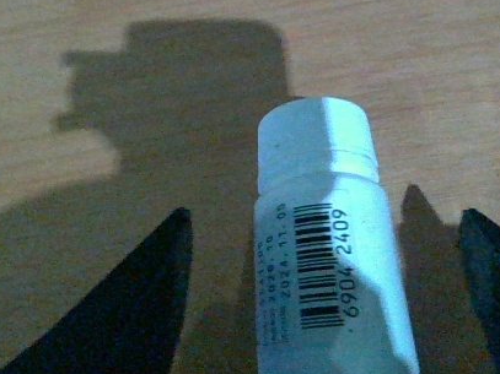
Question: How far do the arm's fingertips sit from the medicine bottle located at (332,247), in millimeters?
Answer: 8 millimeters

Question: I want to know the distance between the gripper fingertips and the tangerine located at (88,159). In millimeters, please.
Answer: no tangerine in this image

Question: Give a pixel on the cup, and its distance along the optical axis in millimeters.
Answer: not in view

